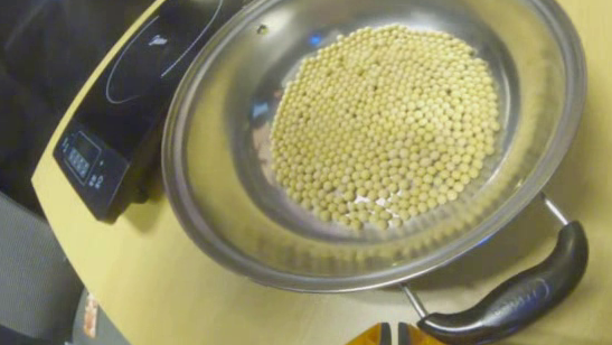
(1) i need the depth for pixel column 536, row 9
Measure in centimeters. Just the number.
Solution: 16.0
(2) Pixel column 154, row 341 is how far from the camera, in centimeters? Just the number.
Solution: 27.9
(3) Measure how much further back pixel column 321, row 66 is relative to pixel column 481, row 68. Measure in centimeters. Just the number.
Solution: 6.3
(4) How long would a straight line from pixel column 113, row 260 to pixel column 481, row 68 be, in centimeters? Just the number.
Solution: 41.1
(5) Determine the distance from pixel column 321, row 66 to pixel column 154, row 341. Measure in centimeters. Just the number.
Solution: 31.1
